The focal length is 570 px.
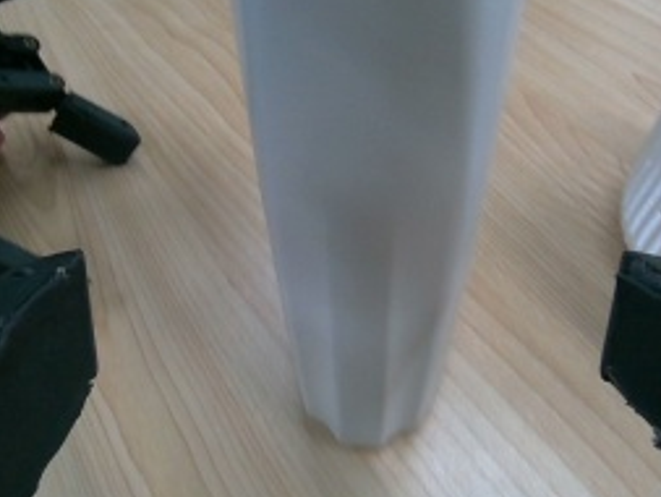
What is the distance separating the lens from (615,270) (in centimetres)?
23.3

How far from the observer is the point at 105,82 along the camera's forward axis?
0.329m

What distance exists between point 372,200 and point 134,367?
5.93 inches

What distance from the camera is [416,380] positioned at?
0.544 feet

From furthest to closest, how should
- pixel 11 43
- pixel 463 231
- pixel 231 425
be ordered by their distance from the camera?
pixel 11 43 → pixel 231 425 → pixel 463 231

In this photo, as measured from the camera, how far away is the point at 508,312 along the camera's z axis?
22.5 cm

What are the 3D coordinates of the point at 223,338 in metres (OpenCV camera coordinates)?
(-0.043, 0.036, 0.225)

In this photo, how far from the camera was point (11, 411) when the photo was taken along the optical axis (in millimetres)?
66

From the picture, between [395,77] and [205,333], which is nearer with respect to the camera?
[395,77]

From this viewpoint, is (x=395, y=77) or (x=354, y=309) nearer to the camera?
(x=395, y=77)

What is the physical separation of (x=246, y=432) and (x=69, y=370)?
0.133m

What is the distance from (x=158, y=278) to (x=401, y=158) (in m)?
0.170

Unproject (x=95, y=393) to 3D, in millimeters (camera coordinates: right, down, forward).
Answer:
(-91, 56, 214)

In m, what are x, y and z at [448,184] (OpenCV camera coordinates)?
(0.022, -0.012, 0.109)

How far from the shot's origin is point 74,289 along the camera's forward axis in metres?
0.081

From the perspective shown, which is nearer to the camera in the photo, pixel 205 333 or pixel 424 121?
pixel 424 121

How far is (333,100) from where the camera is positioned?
0.094 m

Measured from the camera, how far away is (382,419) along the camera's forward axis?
0.178m

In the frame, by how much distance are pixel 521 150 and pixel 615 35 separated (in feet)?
0.361

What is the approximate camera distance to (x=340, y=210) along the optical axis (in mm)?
111

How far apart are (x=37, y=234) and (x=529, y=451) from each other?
0.752 ft

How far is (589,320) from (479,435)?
0.064 metres

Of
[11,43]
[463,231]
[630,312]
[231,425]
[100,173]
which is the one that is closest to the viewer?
[630,312]
